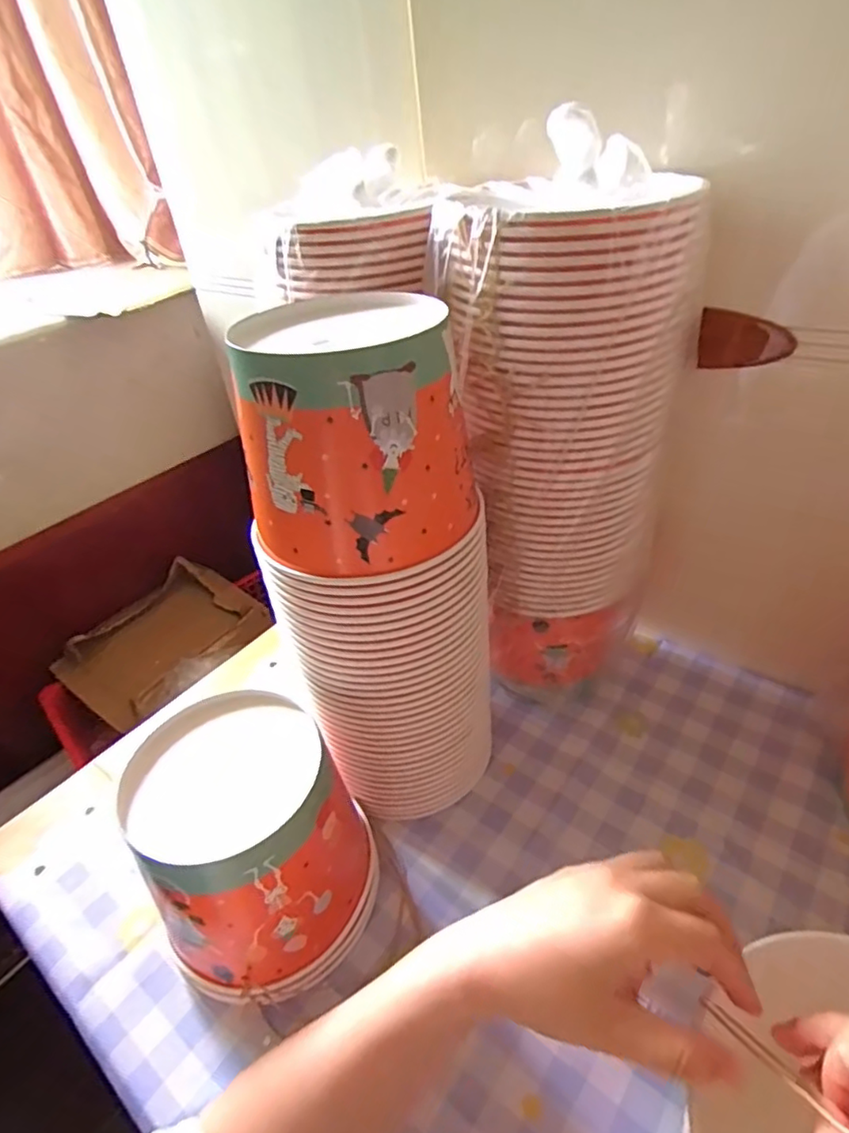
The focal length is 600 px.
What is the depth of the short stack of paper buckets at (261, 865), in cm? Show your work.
Opposite edges: (185, 708), (310, 989)
Physical size: about 21.7 cm
Size in pixels = sqrt((310 - 185)^2 + (989 - 708)^2) = 308 px
Depth = focal length * physical size / size in pixels = 600 * 21.7 / 308 = 42.3 cm
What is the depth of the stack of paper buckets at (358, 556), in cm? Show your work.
Opposite edges: (337, 293), (406, 819)
Physical size: about 40.1 cm
Size in pixels = sqrt((406 - 337)^2 + (819 - 293)^2) = 531 px
Depth = focal length * physical size / size in pixels = 600 * 40.1 / 531 = 45.3 cm
